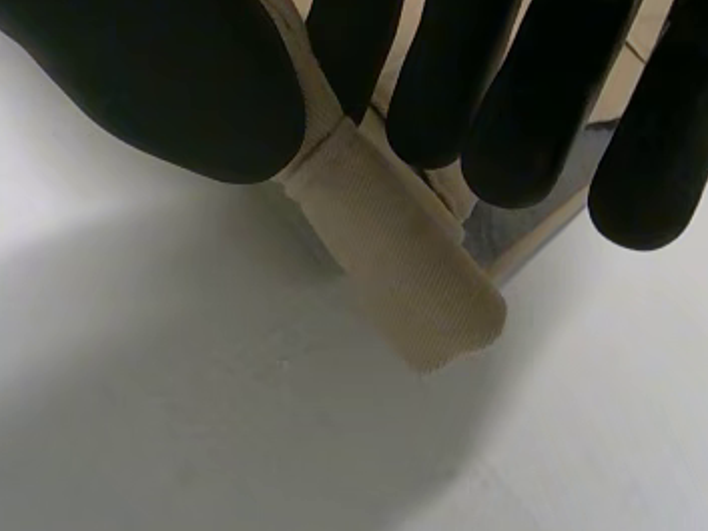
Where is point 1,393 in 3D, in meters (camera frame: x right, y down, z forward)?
(-0.062, 0.022, 0.143)

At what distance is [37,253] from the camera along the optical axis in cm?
16.1

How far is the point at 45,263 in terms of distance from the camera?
0.160 metres

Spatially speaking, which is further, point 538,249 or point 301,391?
point 538,249

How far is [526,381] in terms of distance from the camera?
7.81 inches

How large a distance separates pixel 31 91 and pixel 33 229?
3.8 cm

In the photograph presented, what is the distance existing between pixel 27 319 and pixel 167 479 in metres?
0.040

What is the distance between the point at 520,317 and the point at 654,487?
54mm

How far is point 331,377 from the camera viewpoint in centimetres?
17.3

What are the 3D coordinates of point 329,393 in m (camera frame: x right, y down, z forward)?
(-0.005, 0.027, 0.171)

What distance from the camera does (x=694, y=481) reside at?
8.02 inches

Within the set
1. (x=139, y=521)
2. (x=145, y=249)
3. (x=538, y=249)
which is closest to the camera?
(x=139, y=521)

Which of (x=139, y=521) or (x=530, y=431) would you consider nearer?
(x=139, y=521)

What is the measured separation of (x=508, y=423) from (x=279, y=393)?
0.058m

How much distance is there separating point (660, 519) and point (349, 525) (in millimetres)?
84

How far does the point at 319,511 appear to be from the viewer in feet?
0.509

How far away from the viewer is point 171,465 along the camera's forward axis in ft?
0.486

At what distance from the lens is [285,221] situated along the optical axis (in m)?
0.191

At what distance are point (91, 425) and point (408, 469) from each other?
0.211 feet

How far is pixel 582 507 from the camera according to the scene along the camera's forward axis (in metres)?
0.183

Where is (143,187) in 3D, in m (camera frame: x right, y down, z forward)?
(-0.047, -0.018, 0.179)

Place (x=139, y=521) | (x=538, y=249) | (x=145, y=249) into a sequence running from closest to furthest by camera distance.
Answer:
(x=139, y=521) < (x=145, y=249) < (x=538, y=249)

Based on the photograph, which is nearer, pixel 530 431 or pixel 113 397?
pixel 113 397
